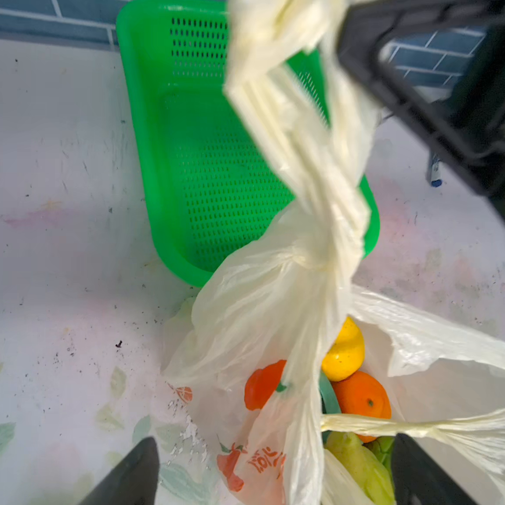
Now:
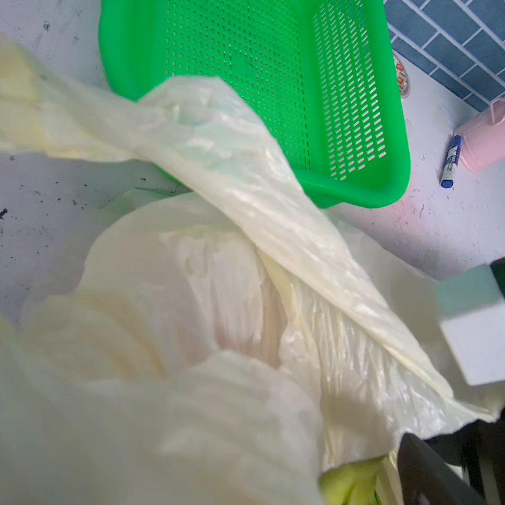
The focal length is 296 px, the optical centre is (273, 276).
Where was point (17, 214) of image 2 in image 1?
[127, 341]
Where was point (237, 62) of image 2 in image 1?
[233, 168]
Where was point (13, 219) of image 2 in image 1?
[126, 345]
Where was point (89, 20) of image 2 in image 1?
[132, 192]
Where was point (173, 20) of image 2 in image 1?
[183, 162]
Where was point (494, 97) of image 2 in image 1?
hidden
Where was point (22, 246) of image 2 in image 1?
[135, 360]
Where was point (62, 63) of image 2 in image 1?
[125, 230]
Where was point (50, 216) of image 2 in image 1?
[144, 335]
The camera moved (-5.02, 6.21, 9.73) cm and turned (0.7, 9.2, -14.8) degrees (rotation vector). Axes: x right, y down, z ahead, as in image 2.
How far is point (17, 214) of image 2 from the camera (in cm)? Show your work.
In image 1: (127, 341)
Lens distortion: small, but non-square pixels can throw off triangulation
Depth ≈ 20.8 cm
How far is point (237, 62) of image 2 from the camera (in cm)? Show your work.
In image 1: (233, 168)
Lens distortion: small, but non-square pixels can throw off triangulation
Depth ≈ 33.5 cm
